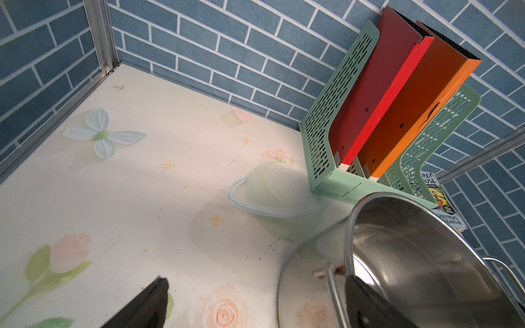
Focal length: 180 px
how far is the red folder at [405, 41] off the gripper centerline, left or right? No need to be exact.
right by 0.22 m

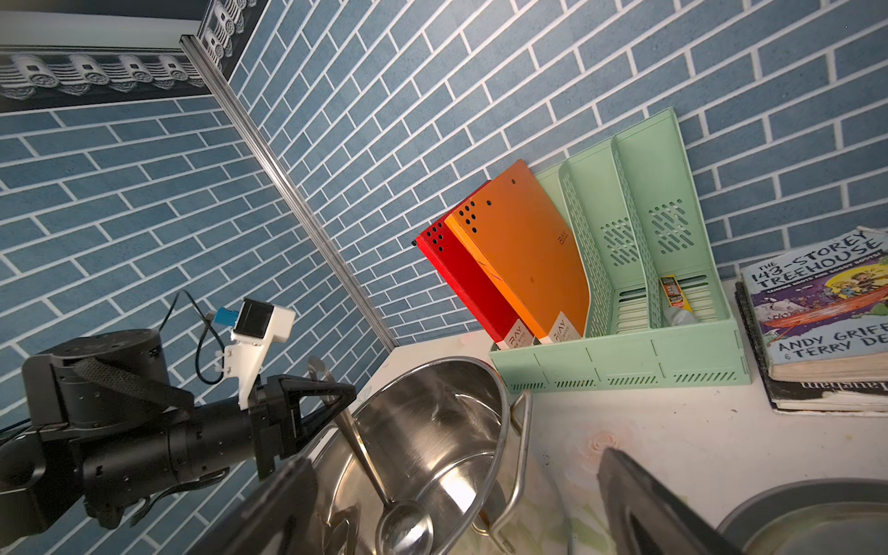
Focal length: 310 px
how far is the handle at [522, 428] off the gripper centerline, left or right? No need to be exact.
right by 0.06 m

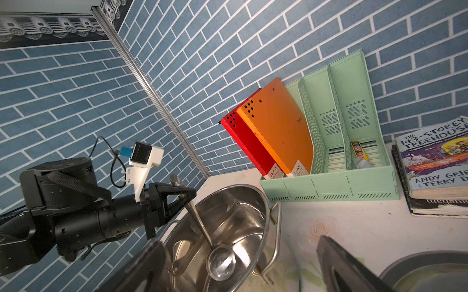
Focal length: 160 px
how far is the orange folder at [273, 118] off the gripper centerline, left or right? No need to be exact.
right by 0.10 m

